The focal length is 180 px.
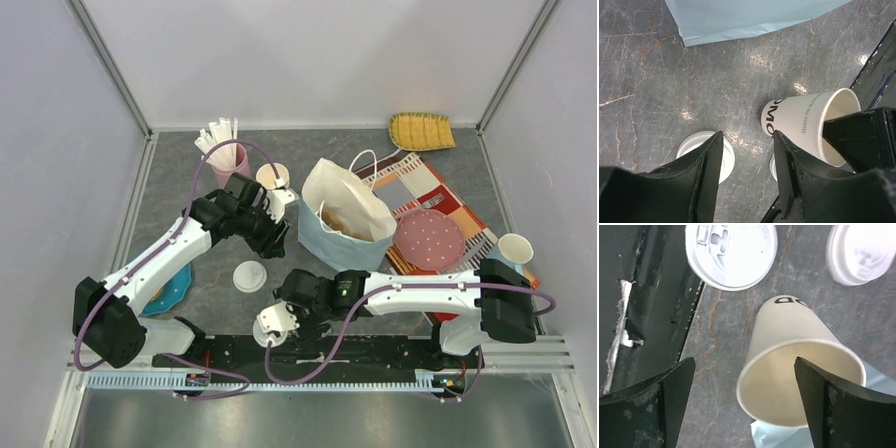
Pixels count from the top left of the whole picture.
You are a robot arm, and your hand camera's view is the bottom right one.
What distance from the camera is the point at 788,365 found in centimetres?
18.5

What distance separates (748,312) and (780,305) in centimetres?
4.4

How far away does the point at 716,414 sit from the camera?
26.5 centimetres

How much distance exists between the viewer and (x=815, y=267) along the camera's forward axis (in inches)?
8.53

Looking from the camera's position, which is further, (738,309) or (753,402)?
(738,309)

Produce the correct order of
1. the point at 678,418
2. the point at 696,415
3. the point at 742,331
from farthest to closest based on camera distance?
1. the point at 696,415
2. the point at 742,331
3. the point at 678,418

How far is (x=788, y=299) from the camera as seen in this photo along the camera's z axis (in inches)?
7.95

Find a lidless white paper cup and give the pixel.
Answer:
(793, 345)

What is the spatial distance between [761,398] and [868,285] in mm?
221

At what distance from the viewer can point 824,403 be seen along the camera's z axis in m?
0.10

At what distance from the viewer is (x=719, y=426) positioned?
10.88 inches

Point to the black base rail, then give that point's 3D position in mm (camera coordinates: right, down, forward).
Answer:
(640, 295), at (-102, -40, 173)

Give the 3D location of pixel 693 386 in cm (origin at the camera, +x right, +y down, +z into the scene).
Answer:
(-6.9, 6.4, 23.4)

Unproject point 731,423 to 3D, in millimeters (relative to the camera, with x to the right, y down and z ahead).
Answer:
(-24, 134, 280)

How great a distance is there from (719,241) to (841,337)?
21.9 centimetres

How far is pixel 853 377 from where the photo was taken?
14.2cm

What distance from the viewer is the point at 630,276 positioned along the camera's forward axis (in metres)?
0.16

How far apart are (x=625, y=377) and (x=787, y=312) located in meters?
0.19

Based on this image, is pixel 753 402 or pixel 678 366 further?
pixel 753 402
